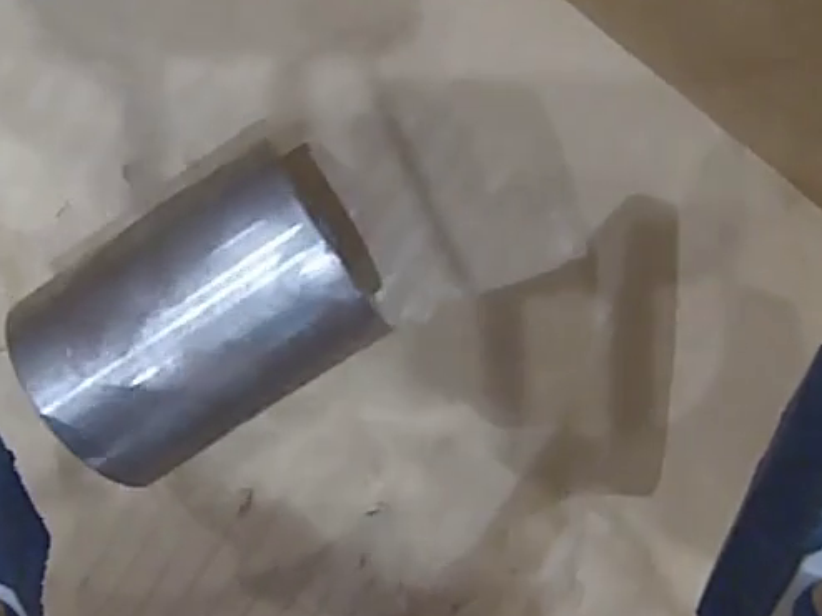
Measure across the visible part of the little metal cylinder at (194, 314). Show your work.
Physical size ≈ 3.6 cm
Edge pixels: (135, 222), (258, 414)
Size in the image = √((258 - 135)² + (414 - 222)²) = 228 px
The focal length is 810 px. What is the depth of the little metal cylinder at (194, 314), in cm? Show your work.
Depth = focal length × physical size / size in the image = 810 × 3.6 / 228 = 12.8 cm
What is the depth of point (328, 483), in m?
0.170
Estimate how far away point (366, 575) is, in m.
0.177
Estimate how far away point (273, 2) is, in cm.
14.3
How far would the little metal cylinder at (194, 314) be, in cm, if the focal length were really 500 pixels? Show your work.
Depth = focal length × physical size / size in the image = 500 × 3.6 / 228 = 7.9 cm
